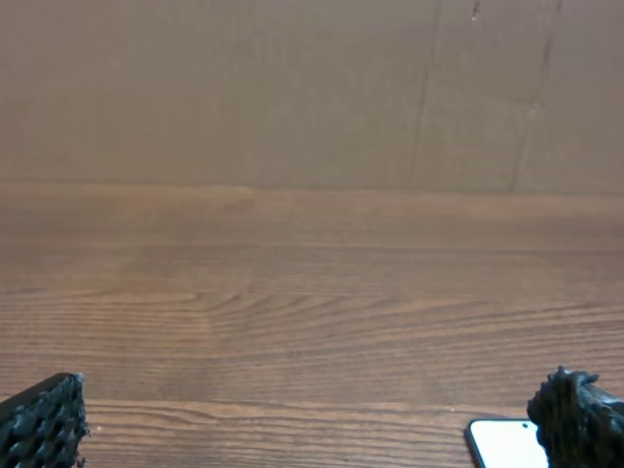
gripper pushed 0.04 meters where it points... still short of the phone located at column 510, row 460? Yes.
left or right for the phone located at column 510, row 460 Right.
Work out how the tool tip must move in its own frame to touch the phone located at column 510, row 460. 0.126 meters right, 0.156 meters down, 0.104 meters forward.
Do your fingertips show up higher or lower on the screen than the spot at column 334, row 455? Higher.
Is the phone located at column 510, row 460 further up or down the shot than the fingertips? Down.
